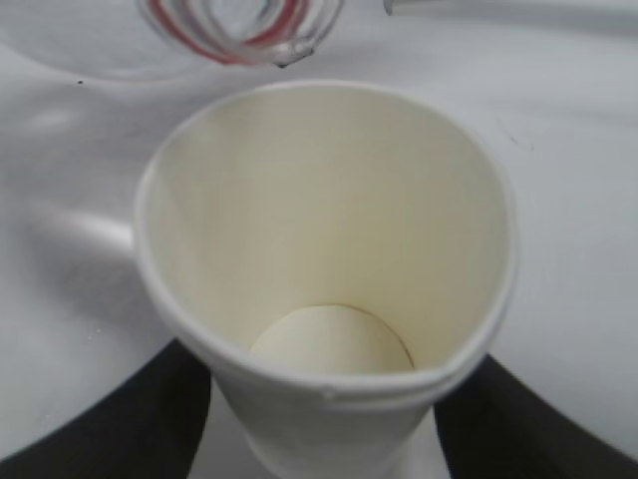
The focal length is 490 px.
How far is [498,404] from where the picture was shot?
86 mm

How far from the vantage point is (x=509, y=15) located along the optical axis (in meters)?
0.352

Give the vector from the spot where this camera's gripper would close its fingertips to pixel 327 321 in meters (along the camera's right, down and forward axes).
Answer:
(0.000, 0.000, 0.040)

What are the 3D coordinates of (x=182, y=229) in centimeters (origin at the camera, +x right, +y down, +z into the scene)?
(-2.8, 0.1, 10.1)

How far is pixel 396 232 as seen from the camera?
12.9 cm

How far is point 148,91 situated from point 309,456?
25.3 cm

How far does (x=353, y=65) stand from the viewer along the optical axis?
12.20 inches

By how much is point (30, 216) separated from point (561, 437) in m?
0.225

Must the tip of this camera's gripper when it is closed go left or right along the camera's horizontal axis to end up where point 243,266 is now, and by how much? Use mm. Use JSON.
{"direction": "left", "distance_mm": 23}

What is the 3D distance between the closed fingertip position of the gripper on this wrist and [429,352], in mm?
31

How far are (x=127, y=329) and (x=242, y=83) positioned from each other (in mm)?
174

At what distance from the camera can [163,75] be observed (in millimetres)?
308

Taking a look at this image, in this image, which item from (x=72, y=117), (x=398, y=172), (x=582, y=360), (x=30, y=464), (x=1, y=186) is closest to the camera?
(x=30, y=464)

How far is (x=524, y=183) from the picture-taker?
0.745 ft

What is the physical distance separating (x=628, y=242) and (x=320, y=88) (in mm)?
158

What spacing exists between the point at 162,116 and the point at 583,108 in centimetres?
23.0

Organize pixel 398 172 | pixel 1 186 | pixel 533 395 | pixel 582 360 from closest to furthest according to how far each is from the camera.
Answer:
pixel 533 395 < pixel 398 172 < pixel 582 360 < pixel 1 186

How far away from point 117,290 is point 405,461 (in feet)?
0.400

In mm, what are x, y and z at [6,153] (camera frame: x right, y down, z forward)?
(-162, -36, 256)

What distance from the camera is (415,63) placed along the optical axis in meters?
0.309

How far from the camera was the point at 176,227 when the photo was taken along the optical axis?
9.9 centimetres

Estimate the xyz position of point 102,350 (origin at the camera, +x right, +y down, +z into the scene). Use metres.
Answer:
(-0.076, 0.045, 0.173)

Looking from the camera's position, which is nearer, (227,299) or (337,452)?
(337,452)

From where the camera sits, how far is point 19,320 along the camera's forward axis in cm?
18.3

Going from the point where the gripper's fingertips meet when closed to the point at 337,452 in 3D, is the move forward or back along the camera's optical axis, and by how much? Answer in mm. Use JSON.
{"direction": "back", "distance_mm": 25}

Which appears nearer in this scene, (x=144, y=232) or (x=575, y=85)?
(x=144, y=232)
